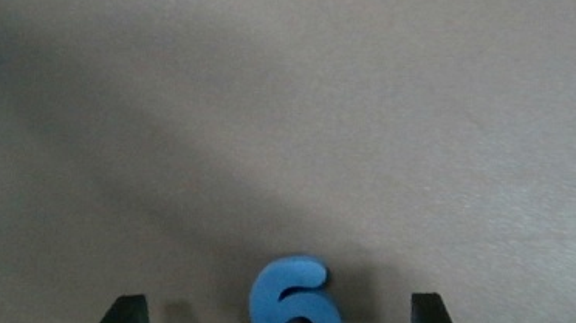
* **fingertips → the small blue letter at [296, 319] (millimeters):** 9
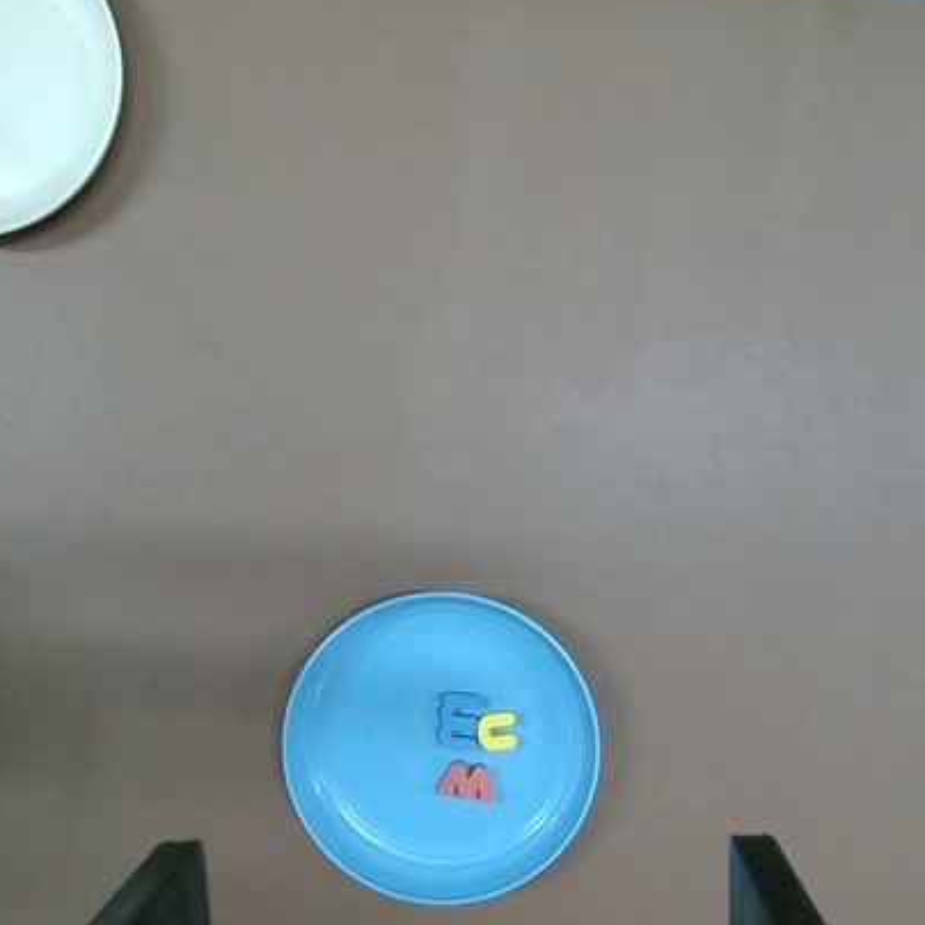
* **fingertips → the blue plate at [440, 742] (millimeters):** 411
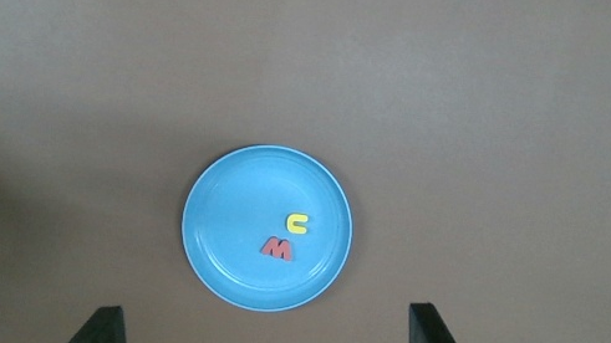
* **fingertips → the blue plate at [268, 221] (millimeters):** 417
